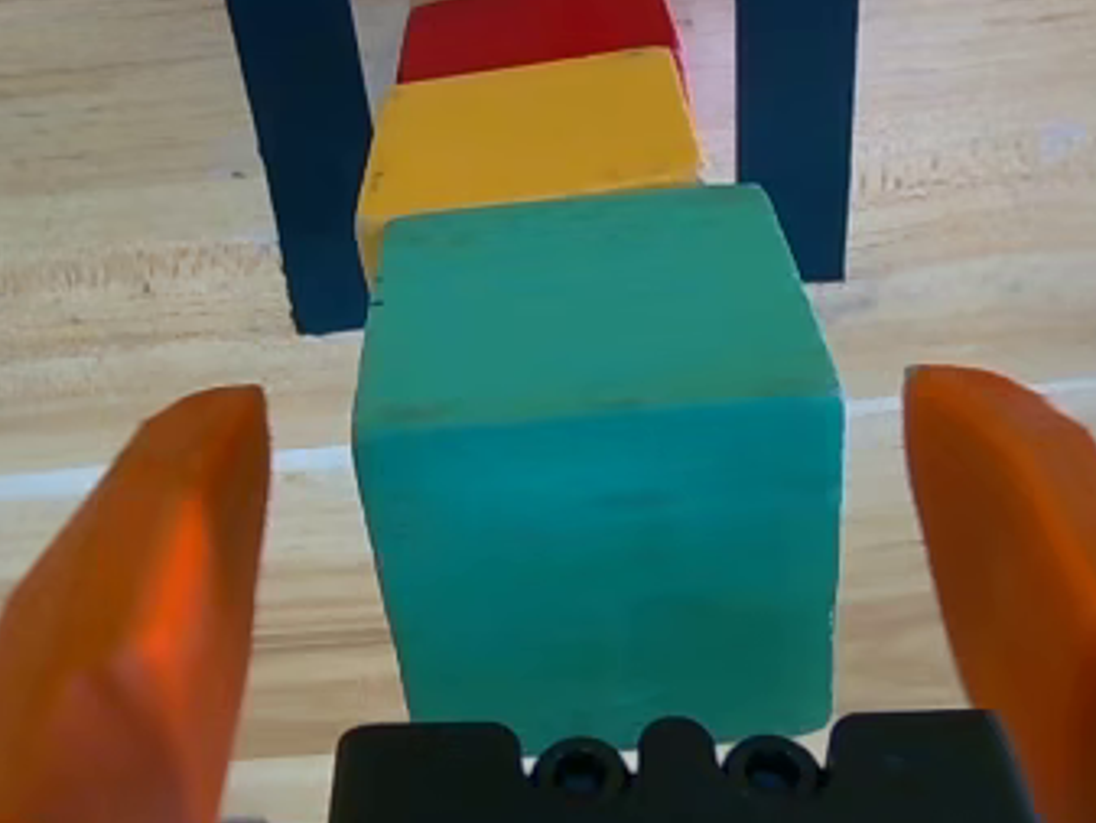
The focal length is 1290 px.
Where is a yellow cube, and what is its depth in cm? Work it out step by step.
Location: (583, 125)
Edges: (361, 190), (682, 93)
Span in the image = √((682 - 361)² + (190 - 93)²) = 335 px
True span ≈ 4.1 cm
Depth = focal length · true span / span in the image = 1290 · 4.1 / 335 = 15.8 cm
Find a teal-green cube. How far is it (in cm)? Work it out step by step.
Location: (596, 395)
Edges: (360, 484), (840, 454)
Span in the image = √((840 - 360)² + (484 - 454)²) = 481 px
True span ≈ 4.1 cm
Depth = focal length · true span / span in the image = 1290 · 4.1 / 481 = 11.0 cm
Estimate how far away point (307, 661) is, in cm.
28.9
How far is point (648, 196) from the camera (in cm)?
13.6
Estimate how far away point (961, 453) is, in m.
0.12
